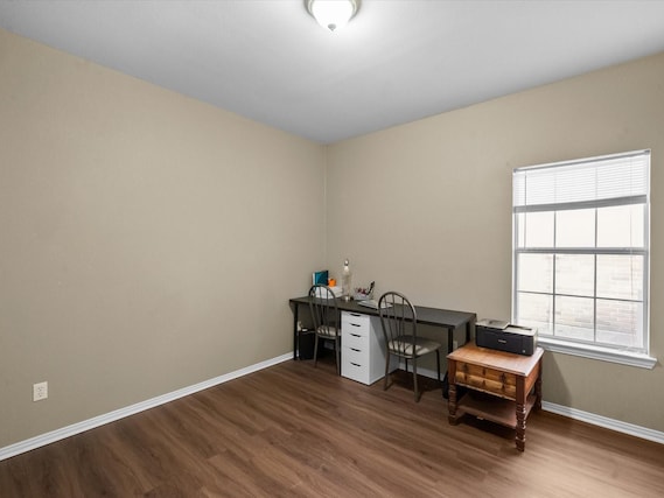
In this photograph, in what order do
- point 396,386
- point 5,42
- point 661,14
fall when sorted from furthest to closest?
point 396,386 > point 5,42 > point 661,14

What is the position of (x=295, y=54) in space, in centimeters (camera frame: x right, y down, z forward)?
(-25, -138, 235)

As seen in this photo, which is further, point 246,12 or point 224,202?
point 224,202

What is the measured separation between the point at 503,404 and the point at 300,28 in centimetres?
303

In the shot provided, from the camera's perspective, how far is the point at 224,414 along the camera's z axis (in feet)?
8.98

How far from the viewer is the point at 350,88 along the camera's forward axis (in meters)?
2.84

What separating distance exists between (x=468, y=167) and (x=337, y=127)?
1541mm

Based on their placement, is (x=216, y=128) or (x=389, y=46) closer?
(x=389, y=46)

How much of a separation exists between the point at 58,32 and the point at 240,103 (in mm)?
1329

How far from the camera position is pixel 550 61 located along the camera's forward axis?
2.32 metres

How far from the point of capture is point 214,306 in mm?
3310

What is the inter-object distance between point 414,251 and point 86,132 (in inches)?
119

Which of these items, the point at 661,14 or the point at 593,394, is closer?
the point at 661,14

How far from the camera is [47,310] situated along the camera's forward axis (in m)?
2.39

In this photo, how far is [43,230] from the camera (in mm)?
2361

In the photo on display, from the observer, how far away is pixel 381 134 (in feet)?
12.6

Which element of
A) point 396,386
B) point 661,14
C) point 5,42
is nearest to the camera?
point 661,14

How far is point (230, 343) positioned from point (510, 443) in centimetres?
261

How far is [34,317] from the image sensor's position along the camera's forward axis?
234 cm

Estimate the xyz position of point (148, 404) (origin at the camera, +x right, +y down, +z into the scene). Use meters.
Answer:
(-1.54, 1.31, 2.87)

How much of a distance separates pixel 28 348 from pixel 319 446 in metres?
2.06

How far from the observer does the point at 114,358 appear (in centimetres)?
269

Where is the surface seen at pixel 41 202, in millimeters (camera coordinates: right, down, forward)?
(-1970, -318, 2349)
